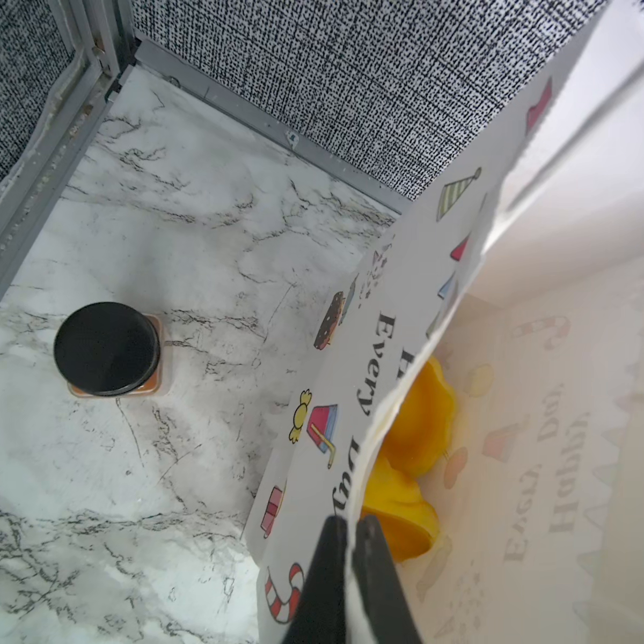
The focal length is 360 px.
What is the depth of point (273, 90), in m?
0.343
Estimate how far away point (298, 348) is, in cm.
31.4
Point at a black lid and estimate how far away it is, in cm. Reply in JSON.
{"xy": [105, 343], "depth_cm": 17.2}
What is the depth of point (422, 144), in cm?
35.4
